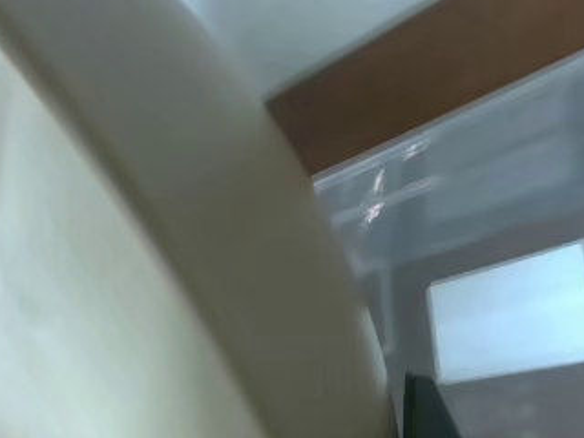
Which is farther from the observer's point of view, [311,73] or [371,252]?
[311,73]

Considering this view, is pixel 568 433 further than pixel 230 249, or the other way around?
pixel 568 433

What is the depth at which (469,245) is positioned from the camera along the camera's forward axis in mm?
411

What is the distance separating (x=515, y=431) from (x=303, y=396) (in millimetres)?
343

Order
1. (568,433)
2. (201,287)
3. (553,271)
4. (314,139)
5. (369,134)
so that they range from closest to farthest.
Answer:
(201,287) → (568,433) → (553,271) → (369,134) → (314,139)

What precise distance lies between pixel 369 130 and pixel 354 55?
88 mm

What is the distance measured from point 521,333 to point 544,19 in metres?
0.23

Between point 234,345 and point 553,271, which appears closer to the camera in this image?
point 234,345

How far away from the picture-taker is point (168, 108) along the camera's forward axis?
67 mm

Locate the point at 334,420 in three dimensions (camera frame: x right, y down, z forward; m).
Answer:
(0.005, 0.023, 0.070)

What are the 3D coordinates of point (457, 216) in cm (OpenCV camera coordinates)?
(12.0, -0.2, 41.9)

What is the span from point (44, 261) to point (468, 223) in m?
0.33

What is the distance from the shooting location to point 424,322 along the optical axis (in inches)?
16.93

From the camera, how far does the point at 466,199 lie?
1.326 ft

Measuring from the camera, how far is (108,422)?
14.9 cm

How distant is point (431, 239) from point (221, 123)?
14.97 inches

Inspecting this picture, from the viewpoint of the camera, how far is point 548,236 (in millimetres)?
368

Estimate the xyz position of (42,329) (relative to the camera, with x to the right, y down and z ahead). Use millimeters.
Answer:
(-58, 26, 148)

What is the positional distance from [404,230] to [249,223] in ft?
1.21

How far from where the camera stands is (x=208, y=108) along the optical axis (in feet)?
0.24

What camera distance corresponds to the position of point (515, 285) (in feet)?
1.24

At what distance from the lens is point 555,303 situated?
1.164ft

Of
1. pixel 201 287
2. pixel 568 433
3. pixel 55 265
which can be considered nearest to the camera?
pixel 201 287
